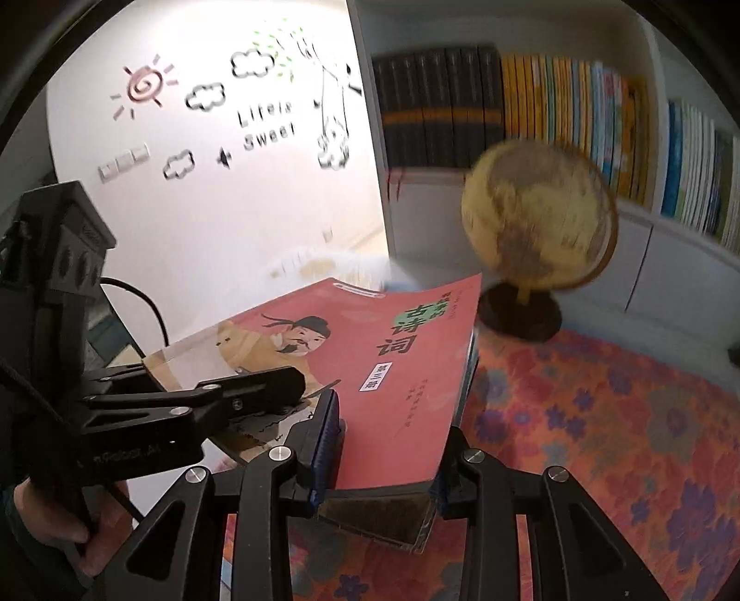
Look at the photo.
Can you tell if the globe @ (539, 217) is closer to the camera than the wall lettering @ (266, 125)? Yes
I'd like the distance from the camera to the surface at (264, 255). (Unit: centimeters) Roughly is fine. About 158 centimeters
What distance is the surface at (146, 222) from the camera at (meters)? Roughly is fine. About 0.91 meters
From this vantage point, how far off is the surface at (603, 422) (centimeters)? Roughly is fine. About 23 centimeters
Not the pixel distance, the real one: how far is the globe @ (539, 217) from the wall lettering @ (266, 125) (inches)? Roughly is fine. About 66 inches
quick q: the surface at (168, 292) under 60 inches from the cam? Yes
